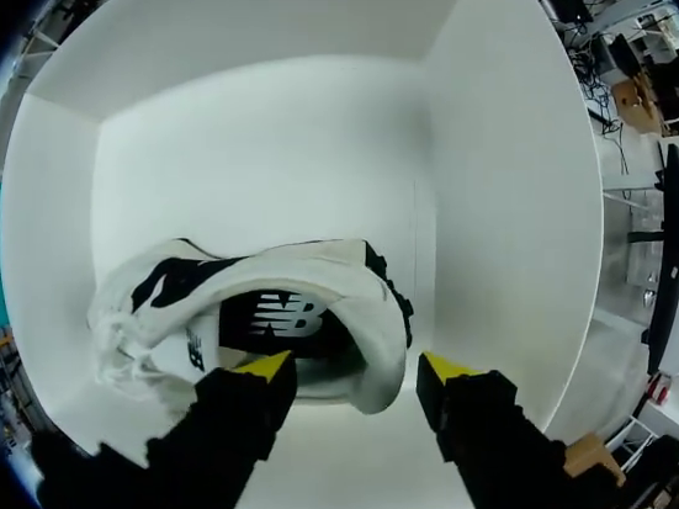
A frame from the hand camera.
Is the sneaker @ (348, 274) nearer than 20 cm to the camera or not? yes
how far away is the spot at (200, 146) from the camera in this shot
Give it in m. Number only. 0.187
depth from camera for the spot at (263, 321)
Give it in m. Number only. 0.164
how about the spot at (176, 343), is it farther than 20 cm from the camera no
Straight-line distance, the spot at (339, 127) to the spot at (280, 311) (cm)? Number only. 14.2
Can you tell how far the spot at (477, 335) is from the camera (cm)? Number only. 13.4
